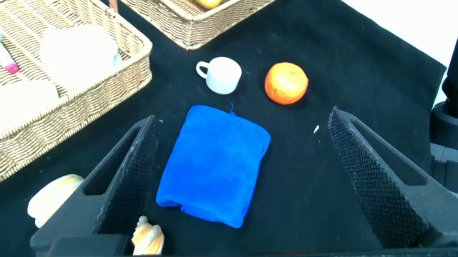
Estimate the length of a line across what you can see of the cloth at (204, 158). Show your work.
Physical size ≈ 11.7 cm
Opposite edges: (173, 148), (258, 175)
Size in pixels = √((258 - 173)² + (175 - 148)²) = 89 px
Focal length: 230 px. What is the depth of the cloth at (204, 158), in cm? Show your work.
Depth = focal length × physical size / size in pixels = 230 × 11.7 / 89 = 30.2 cm
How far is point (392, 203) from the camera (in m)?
0.080
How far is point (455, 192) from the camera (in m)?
0.439
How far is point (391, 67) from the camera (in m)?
0.565
